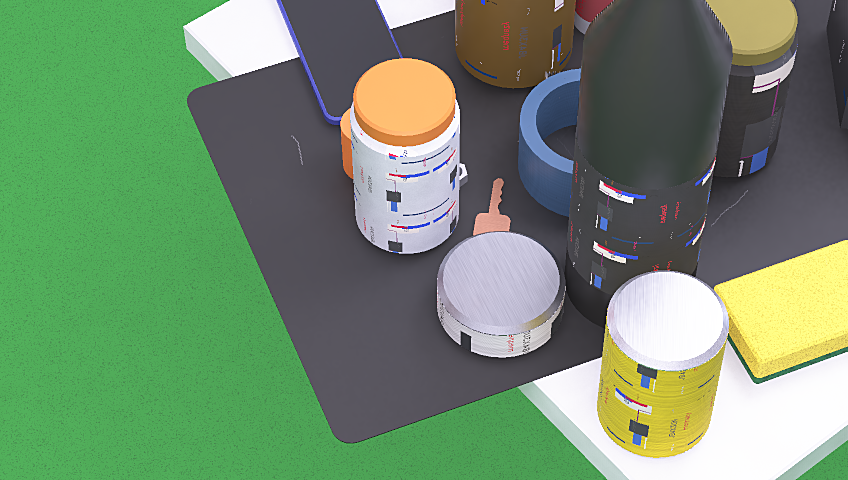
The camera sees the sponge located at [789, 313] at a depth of 133 centimetres.
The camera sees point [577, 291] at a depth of 135 centimetres.
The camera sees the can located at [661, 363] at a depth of 121 centimetres.
